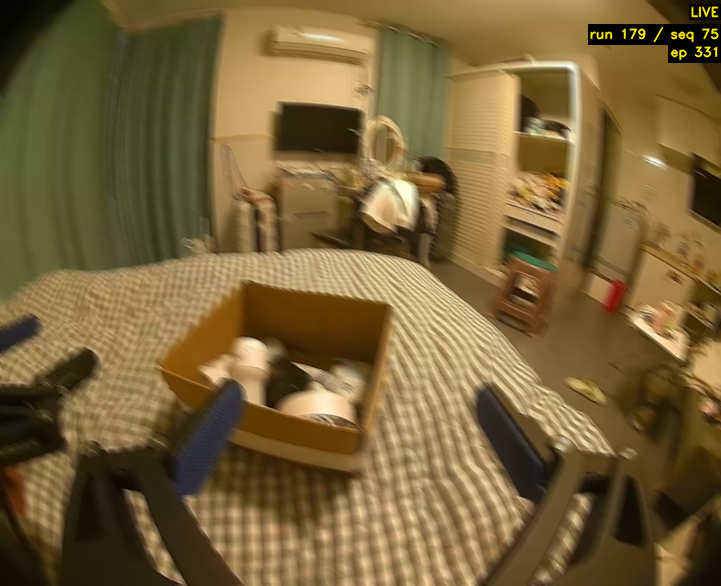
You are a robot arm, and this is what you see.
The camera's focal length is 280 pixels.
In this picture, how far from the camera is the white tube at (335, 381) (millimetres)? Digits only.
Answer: 326
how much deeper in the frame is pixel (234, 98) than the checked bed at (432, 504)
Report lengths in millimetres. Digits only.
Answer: 1421
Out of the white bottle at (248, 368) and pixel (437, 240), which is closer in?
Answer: white bottle at (248, 368)
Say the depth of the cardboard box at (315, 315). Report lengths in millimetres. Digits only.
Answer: 377
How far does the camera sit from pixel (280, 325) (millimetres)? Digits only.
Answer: 397
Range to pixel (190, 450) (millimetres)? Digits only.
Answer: 63
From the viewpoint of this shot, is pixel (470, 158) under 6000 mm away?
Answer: yes
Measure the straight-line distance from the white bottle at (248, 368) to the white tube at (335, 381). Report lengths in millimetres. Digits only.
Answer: 106
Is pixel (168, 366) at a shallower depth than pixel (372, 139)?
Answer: yes
